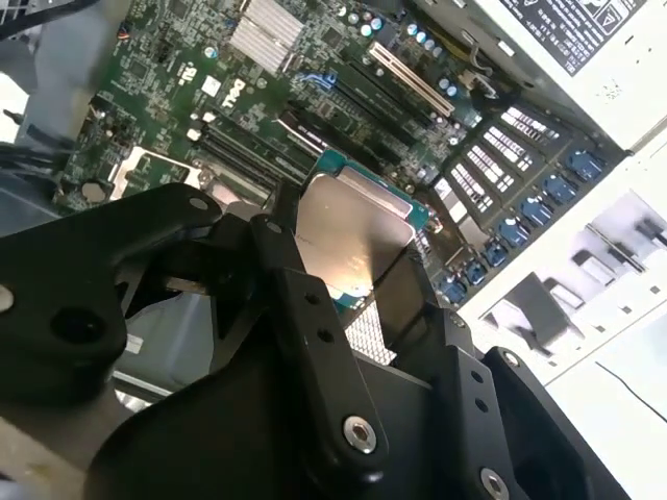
direct distance the cpu at (349, 233)–pixel (199, 136): 9.9 inches
range to the cpu at (349, 233): 5.8 inches
sensor-to-pixel (515, 386) distance: 4.1 inches
pixel (249, 363) camera depth: 3.0 inches
pixel (620, 58) vs pixel (249, 407) farther: pixel (620, 58)
pixel (176, 95) z-depth: 13.5 inches
